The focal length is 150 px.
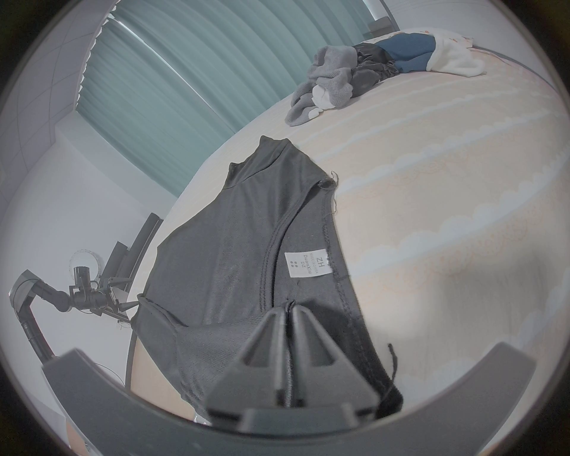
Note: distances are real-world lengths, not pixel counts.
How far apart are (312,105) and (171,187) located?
8.614 feet

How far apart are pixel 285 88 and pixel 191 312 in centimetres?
164.8

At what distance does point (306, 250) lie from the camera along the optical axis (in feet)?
0.402

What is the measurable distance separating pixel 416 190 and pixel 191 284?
279 mm

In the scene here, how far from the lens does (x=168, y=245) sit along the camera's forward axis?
394 millimetres

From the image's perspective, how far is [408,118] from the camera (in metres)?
0.133

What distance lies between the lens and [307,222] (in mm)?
139

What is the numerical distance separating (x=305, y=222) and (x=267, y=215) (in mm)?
54

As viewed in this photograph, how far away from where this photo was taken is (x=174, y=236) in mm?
400

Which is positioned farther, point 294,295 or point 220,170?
point 220,170

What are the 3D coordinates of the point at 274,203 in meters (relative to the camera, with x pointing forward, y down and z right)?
(0.180, -0.029, -0.012)

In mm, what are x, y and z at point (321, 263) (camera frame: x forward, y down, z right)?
(107, 25, 26)

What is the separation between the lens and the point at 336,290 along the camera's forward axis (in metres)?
0.092

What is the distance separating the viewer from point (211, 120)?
1.324m

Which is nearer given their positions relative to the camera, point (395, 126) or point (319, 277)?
point (319, 277)

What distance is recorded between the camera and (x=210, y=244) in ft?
0.747

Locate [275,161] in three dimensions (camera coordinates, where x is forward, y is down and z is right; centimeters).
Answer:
(24.6, -11.2, -1.6)

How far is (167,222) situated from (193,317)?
0.827 meters

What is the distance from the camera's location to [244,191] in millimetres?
253

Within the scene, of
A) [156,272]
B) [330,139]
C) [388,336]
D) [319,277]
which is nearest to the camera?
[388,336]

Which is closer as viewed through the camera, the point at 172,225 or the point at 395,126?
the point at 395,126

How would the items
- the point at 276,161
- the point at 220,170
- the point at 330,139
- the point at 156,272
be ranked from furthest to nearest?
the point at 220,170
the point at 156,272
the point at 276,161
the point at 330,139

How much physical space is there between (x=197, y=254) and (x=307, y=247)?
8.06 inches
